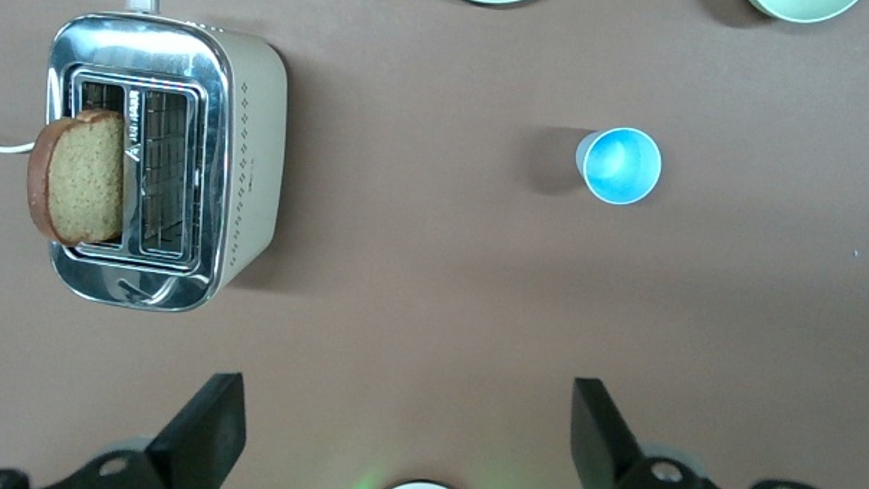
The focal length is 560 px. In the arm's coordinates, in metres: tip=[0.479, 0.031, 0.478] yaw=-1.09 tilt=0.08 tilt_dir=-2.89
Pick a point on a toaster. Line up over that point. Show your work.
Toaster: at (198, 89)
Spot straight below the gripper: (442, 183)
Offset right in the image ~ -0.191 m
Offset up in the image ~ 0.105 m
Image right, in the arm's axes = (cos(yaw), sin(yaw)) = (cos(-1.09), sin(-1.09)) = (0.462, -0.887)
Image up, in the arm's axes = (-sin(yaw), cos(yaw)) = (0.887, 0.462)
Move = offset right * image right + offset up * image up = -0.191 * (0.462, -0.887) + 0.105 * (0.887, 0.462) = (0.005, 0.218) m
Goal = tip + move = (0.479, 0.031) + (0.005, 0.218) = (0.484, 0.249) m
Length of the move = sqrt(0.005**2 + 0.218**2) = 0.218 m
Lined up before the move (within 0.02 m)? 0.218 >= 0.02, so no
